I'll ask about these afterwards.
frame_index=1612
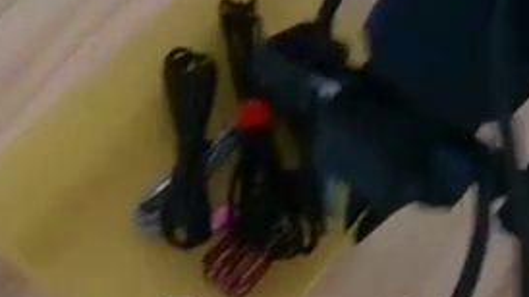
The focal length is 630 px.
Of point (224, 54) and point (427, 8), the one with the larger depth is point (224, 54).
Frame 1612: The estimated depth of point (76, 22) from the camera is forty-five centimetres.
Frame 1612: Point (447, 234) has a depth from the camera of forty-five centimetres.
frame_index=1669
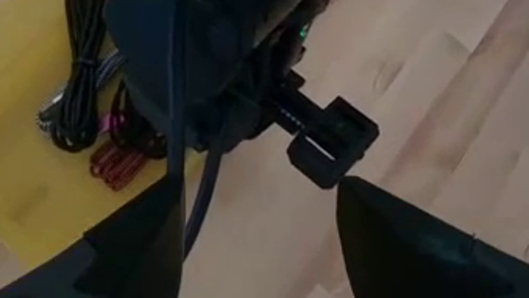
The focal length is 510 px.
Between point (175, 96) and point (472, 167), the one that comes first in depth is point (175, 96).
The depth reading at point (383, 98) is forty-seven centimetres.
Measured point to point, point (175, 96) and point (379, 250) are fourteen centimetres apart.
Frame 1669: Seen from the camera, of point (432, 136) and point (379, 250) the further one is point (432, 136).
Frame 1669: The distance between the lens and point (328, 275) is forty-three centimetres.
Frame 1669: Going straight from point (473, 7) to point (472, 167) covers sixteen centimetres.
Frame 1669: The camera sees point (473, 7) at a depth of fifty-two centimetres.
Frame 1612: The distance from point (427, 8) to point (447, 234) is twenty-seven centimetres.
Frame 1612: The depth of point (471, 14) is twenty-one centimetres.
